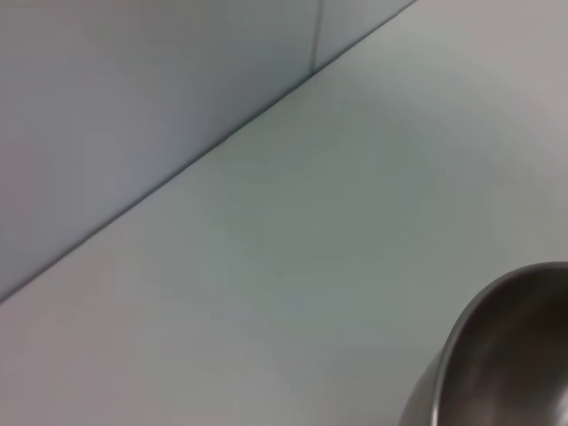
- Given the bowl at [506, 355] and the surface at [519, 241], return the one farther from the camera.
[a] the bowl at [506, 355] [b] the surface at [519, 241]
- [b] the surface at [519, 241]
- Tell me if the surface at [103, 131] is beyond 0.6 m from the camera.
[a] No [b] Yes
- [a] No
